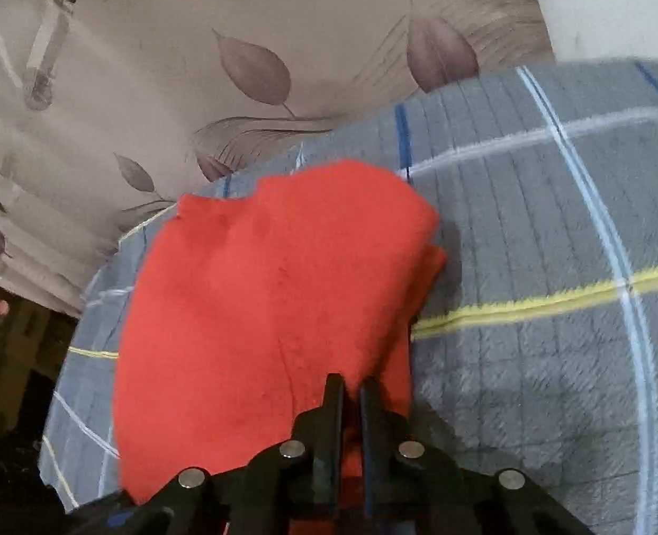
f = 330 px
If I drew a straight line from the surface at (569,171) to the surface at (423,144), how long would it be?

101 millimetres

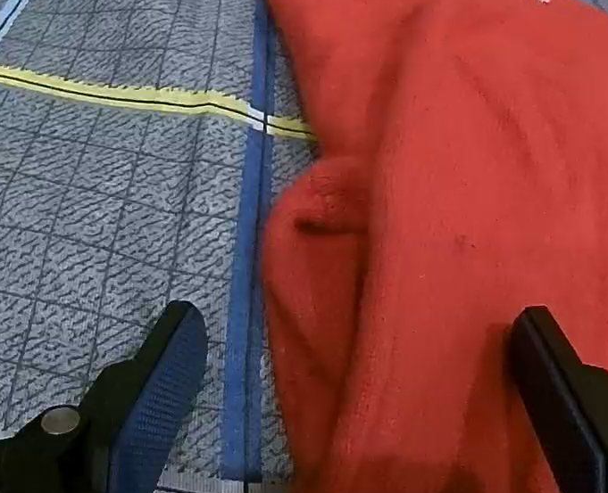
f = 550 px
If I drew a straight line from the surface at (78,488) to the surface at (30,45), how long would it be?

151 millimetres

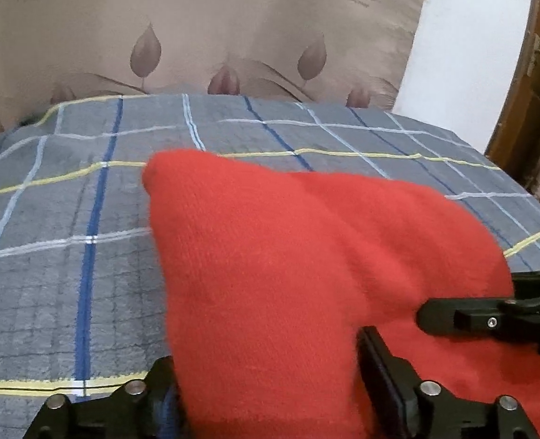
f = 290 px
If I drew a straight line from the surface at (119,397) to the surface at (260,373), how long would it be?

43 millimetres

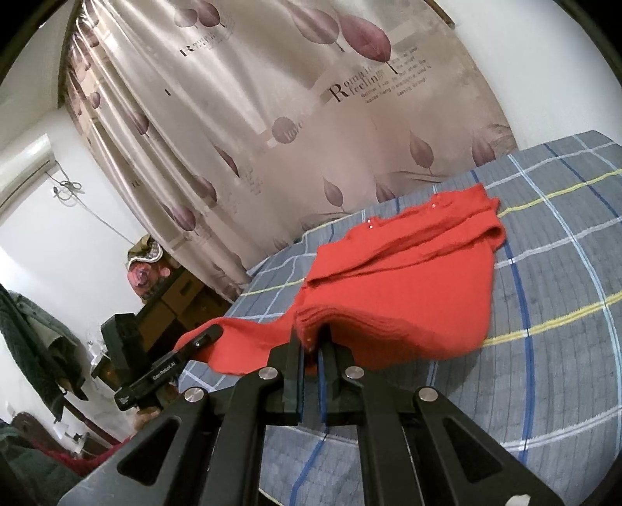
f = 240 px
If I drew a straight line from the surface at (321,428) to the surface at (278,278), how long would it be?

510 millimetres

